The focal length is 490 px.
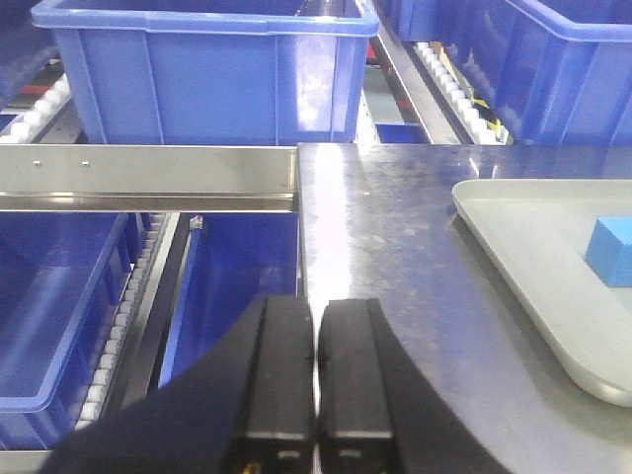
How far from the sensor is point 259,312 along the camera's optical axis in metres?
0.109

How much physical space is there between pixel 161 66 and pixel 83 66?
0.111 meters

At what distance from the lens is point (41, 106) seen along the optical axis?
0.723 m

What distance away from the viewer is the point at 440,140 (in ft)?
2.057

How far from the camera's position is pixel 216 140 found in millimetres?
574

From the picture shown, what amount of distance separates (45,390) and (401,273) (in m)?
0.603

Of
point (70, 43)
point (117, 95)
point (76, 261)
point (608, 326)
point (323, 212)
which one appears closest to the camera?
point (608, 326)

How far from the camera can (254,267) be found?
4.566 ft

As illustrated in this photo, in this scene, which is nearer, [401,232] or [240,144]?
[401,232]

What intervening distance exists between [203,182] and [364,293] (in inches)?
12.31

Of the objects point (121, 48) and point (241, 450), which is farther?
point (121, 48)

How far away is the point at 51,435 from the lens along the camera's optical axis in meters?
0.757

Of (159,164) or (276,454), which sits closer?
(276,454)

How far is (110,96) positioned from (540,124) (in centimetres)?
48.5

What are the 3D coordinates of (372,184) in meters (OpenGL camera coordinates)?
(0.060, 0.030, -0.451)

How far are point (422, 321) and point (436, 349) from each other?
27 millimetres

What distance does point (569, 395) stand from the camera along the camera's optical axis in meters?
0.283

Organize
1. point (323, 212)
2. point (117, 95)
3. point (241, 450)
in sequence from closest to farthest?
point (241, 450) < point (323, 212) < point (117, 95)

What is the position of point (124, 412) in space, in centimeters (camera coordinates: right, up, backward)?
(-2.6, -2.7, -6.9)

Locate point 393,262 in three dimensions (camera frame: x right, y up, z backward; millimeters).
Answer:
(68, -36, -389)

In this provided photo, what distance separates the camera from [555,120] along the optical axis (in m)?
0.571

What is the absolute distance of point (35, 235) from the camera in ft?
3.802

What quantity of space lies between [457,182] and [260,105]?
0.739ft
